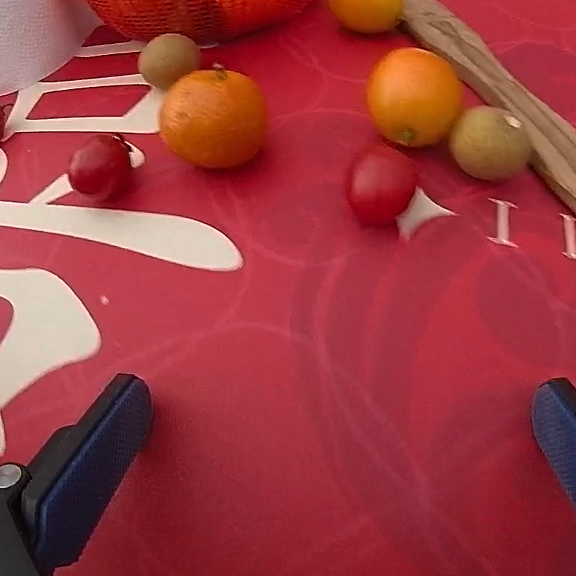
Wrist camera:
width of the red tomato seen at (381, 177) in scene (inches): 0.8
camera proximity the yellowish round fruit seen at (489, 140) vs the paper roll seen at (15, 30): yellowish round fruit
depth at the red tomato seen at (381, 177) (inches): 5.2
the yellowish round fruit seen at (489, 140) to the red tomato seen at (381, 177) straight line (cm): 3.9
